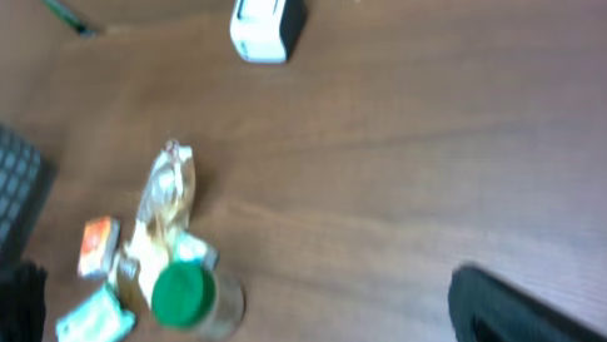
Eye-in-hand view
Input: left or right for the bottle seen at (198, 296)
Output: Hmm, left.
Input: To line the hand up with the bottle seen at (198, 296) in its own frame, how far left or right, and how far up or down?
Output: The gripper should go 5.8 centimeters left and 23.4 centimeters down.
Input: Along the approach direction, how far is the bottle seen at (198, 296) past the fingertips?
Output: 21.8 centimeters in the pointing direction.
